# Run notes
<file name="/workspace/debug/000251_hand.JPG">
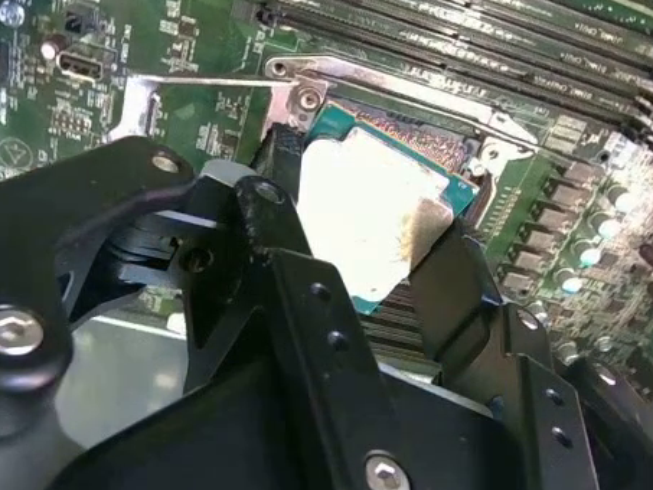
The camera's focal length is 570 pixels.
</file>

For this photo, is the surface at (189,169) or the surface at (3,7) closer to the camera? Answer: The surface at (189,169).
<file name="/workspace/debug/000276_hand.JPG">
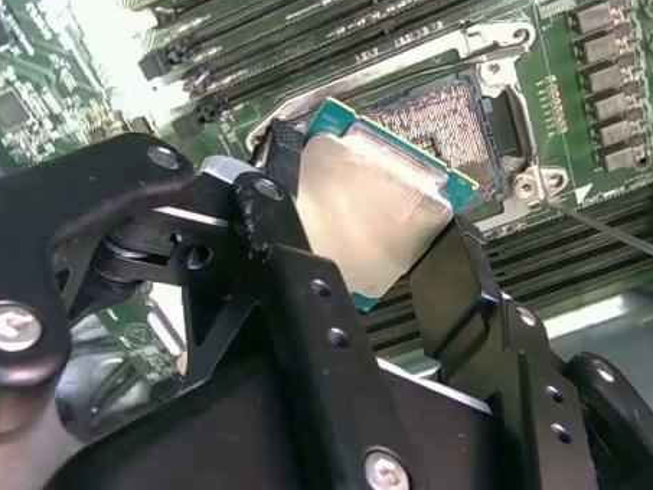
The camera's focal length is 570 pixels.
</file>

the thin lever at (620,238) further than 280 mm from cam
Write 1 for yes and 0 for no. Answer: 0
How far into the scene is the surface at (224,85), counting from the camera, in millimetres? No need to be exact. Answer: 189 mm.
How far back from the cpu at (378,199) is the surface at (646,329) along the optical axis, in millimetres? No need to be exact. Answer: 84 mm.
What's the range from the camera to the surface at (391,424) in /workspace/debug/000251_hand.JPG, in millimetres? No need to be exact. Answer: 69 mm.
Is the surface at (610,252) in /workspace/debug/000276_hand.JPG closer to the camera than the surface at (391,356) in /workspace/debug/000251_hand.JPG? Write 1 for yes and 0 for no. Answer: 1
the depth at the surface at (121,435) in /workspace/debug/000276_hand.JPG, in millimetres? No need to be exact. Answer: 62 mm.
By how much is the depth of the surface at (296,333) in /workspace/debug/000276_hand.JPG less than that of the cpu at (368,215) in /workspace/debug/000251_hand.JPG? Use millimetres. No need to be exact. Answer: 68 mm.
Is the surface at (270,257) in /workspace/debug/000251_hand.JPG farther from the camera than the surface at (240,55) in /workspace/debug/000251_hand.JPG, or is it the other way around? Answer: The surface at (240,55) in /workspace/debug/000251_hand.JPG.
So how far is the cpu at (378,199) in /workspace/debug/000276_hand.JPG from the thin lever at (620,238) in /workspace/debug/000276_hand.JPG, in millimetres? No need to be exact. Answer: 124 mm.
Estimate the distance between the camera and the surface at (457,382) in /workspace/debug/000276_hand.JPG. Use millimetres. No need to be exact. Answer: 114 mm.
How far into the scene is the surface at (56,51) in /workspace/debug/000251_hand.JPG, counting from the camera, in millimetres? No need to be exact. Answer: 179 mm.
